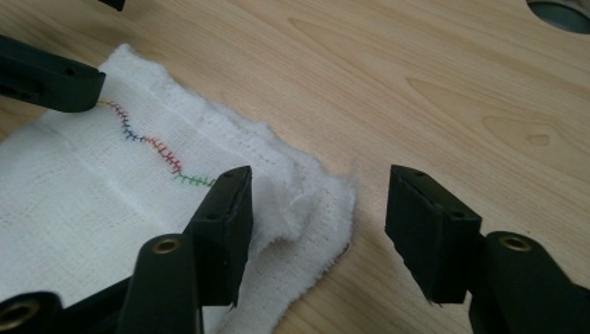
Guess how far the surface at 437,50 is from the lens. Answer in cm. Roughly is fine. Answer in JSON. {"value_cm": 16}
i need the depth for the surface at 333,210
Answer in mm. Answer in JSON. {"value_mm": 121}
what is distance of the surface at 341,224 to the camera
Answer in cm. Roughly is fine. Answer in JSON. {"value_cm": 12}
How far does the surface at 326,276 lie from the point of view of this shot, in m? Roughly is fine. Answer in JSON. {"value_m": 0.11}
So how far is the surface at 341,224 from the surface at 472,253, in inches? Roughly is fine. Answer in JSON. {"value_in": 2}
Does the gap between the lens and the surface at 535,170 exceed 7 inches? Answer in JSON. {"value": false}
